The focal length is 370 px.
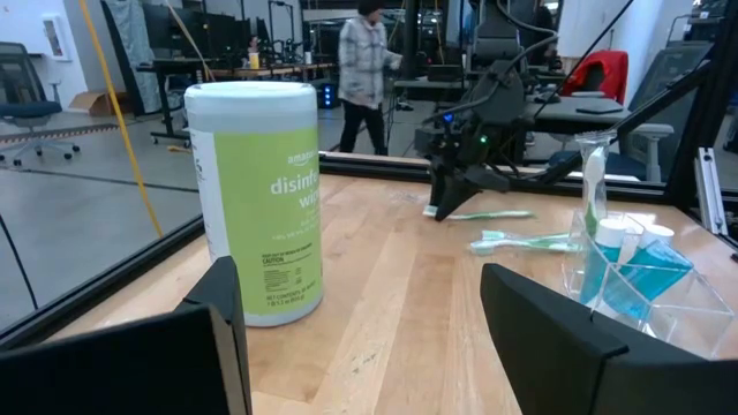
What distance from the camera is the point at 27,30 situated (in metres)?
4.751

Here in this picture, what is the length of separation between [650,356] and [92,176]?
413.6 centimetres

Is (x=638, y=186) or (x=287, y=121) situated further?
(x=638, y=186)

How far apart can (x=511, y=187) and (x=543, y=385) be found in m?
0.680

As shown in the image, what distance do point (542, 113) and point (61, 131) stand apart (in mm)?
5482

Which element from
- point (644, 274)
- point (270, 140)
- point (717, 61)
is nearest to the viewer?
point (270, 140)

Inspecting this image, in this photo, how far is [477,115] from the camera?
46.0cm

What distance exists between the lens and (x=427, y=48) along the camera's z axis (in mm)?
1374

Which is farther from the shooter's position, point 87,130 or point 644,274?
point 87,130

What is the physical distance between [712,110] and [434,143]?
0.472 m

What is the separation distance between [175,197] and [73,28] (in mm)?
4143

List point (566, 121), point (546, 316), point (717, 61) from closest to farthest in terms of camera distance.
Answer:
point (546, 316)
point (717, 61)
point (566, 121)

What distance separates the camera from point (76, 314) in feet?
1.166

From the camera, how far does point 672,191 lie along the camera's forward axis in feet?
2.143

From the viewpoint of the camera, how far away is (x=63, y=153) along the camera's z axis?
150.70 inches

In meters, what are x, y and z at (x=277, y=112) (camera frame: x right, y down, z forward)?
(-0.070, -0.074, 0.277)

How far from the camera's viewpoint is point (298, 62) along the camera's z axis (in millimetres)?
4852

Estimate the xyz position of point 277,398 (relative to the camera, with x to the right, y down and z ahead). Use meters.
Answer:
(-0.071, 0.140, 0.278)

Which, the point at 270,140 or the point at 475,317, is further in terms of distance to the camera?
the point at 475,317

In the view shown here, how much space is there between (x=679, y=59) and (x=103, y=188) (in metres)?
3.902

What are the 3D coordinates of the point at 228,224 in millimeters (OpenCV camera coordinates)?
(-118, 10, 307)

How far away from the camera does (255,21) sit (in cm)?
465.4

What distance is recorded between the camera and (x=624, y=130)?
632 millimetres
